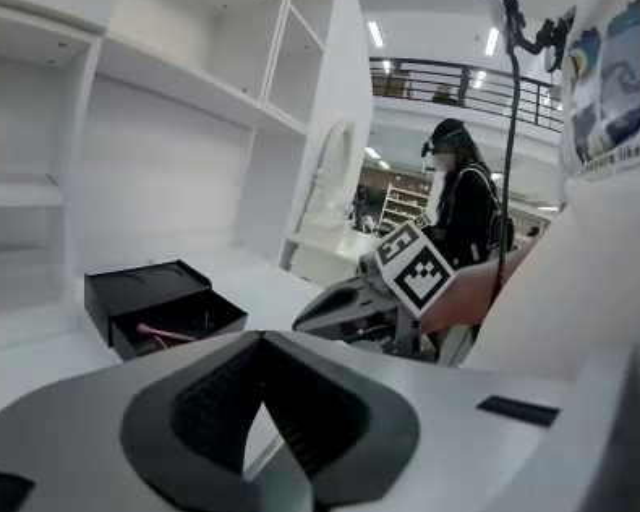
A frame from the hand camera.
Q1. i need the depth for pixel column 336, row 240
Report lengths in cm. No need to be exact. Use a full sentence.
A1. The depth at pixel column 336, row 240 is 167cm.

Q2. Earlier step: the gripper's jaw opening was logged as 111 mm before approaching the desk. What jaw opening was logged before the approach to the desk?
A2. The logged jaw opening was 111 mm.

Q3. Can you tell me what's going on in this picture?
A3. A gripper camera looks out over a white desk with shelves and an open black box, while another hand-held gripper with patterned markers is held nearby and a person in dark clothes stands in the background.

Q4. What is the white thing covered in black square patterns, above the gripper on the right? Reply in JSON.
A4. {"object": "marker cube"}

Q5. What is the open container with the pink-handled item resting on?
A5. The white desk surface.

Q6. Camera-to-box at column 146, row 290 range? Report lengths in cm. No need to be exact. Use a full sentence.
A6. Looking through the camera, the box at column 146, row 290 is about 41cm away.

